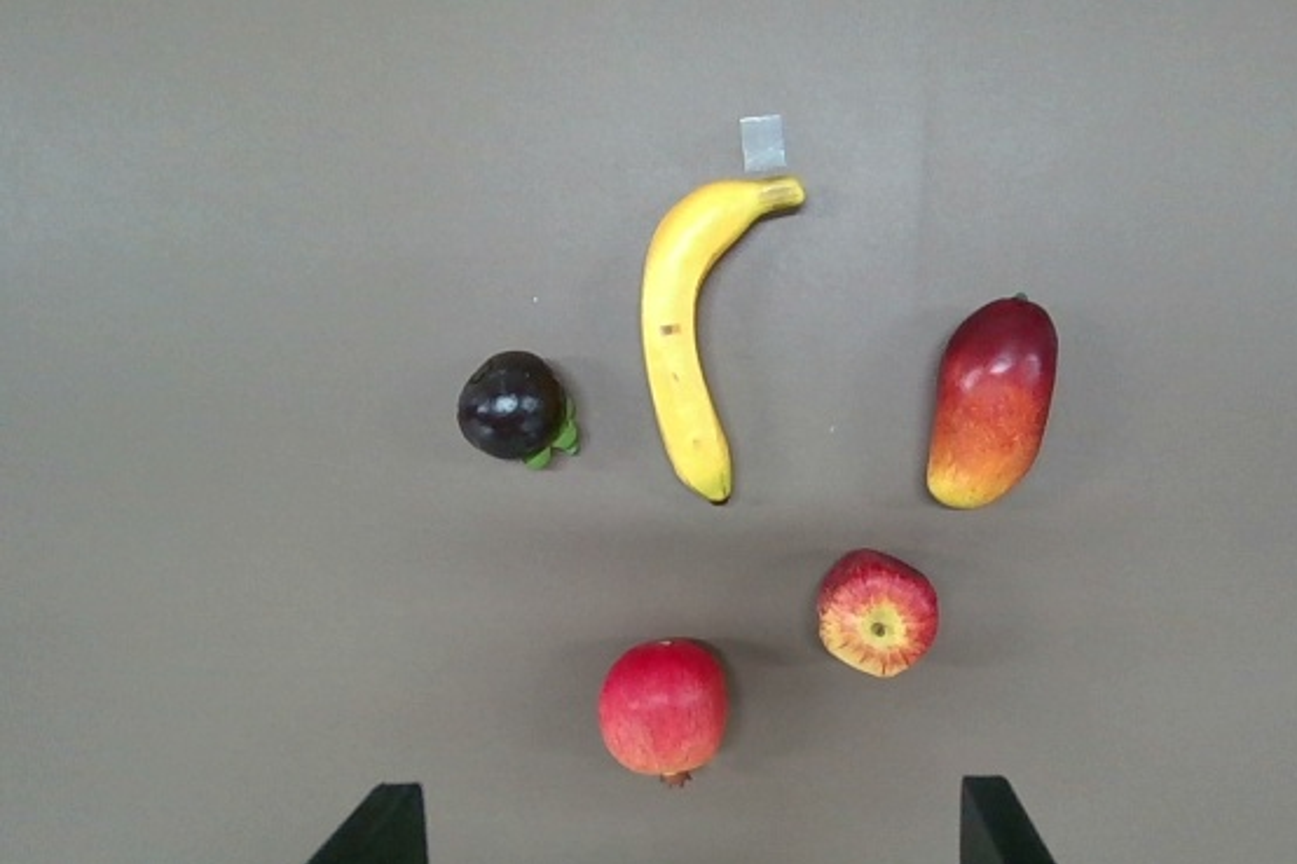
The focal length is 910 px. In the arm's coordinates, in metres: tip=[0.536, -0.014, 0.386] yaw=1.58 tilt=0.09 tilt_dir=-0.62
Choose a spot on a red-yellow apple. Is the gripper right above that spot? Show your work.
Red-yellow apple: at (881, 614)
Spot straight below the gripper: (772, 457)
Gap right in the picture: about 0.060 m
Gap up in the picture: about -0.078 m
Picture right, in the arm's axes = (cos(yaw), sin(yaw)) = (cos(1.58), sin(1.58)) = (-0.009, 1.000)
Picture up, in the arm's axes = (-sin(yaw), cos(yaw)) = (-1.000, -0.009)
Move = gap right * picture right + gap up * picture up = 0.060 * (-0.009, 1.000) + (-0.078) * (-1.000, -0.009) = (0.077, 0.061) m
New position = tip + move = (0.536, -0.014) + (0.077, 0.061) = (0.613, 0.047) m
Length of the move = sqrt(0.077^2 + 0.061^2) = 0.098 m
Lined up (within 0.02 m)? 0.098 >= 0.02, so no
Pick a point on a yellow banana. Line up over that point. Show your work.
Yellow banana: at (682, 340)
Spot straight below the gripper: (772, 457)
Gap right in the picture: about -0.047 m
Gap up in the picture: about 0.073 m
Picture right, in the arm's axes = (cos(yaw), sin(yaw)) = (cos(1.58), sin(1.58)) = (-0.009, 1.000)
Picture up, in the arm's axes = (-sin(yaw), cos(yaw)) = (-1.000, -0.009)
Move = gap right * picture right + gap up * picture up = -0.047 * (-0.009, 1.000) + 0.073 * (-1.000, -0.009) = (-0.073, -0.048) m
New position = tip + move = (0.536, -0.014) + (-0.073, -0.048) = (0.463, -0.062) m
Length of the move = sqrt((-0.073)^2 + (-0.048)^2) = 0.087 m
Lined up already (within 0.02 m)? 0.087 >= 0.02, so no
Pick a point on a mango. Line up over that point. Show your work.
Mango: at (991, 401)
Spot straight below the gripper: (772, 457)
Gap right in the picture: about 0.119 m
Gap up in the picture: about 0.038 m
Picture right, in the arm's axes = (cos(yaw), sin(yaw)) = (cos(1.58), sin(1.58)) = (-0.009, 1.000)
Picture up, in the arm's axes = (-sin(yaw), cos(yaw)) = (-1.000, -0.009)
Move = gap right * picture right + gap up * picture up = 0.119 * (-0.009, 1.000) + 0.038 * (-1.000, -0.009) = (-0.039, 0.119) m
New position = tip + move = (0.536, -0.014) + (-0.039, 0.119) = (0.497, 0.105) m
Length of the move = sqrt((-0.039)^2 + 0.119^2) = 0.125 m
Lined up already (within 0.02 m)? 0.125 >= 0.02, so no
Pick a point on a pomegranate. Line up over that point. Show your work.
Pomegranate: at (668, 705)
Spot straight below the gripper: (772, 457)
Gap right in the picture: about -0.060 m
Gap up in the picture: about -0.130 m
Picture right, in the arm's axes = (cos(yaw), sin(yaw)) = (cos(1.58), sin(1.58)) = (-0.009, 1.000)
Picture up, in the arm's axes = (-sin(yaw), cos(yaw)) = (-1.000, -0.009)
Move = gap right * picture right + gap up * picture up = -0.060 * (-0.009, 1.000) + (-0.130) * (-1.000, -0.009) = (0.131, -0.059) m
New position = tip + move = (0.536, -0.014) + (0.131, -0.059) = (0.667, -0.073) m
Length of the move = sqrt(0.131^2 + (-0.059)^2) = 0.144 m
Lined up already (within 0.02 m)? 0.144 >= 0.02, so no
